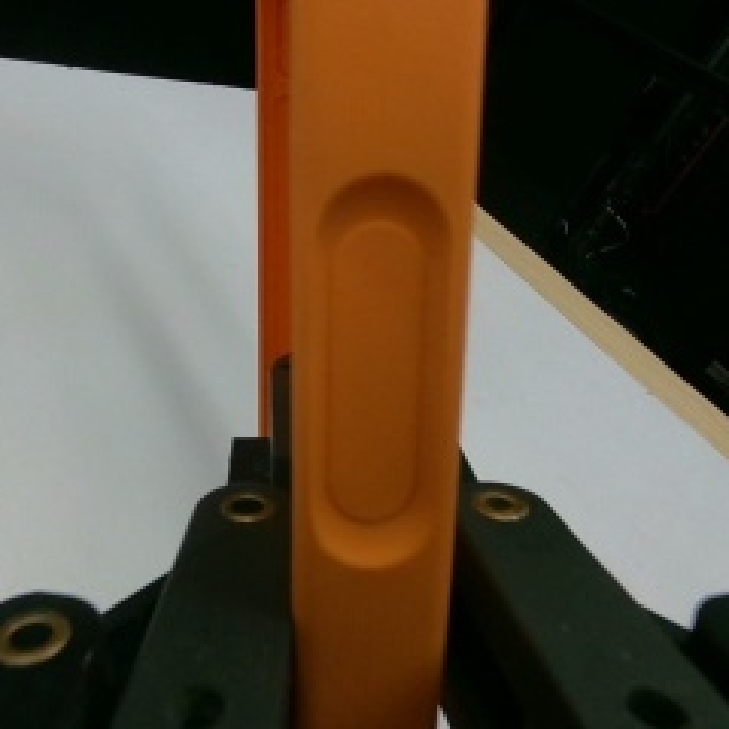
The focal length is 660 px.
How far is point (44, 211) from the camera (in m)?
0.348
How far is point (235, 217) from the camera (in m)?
0.410
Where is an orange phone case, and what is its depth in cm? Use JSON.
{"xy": [384, 104], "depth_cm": 4.4}
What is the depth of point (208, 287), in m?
0.345
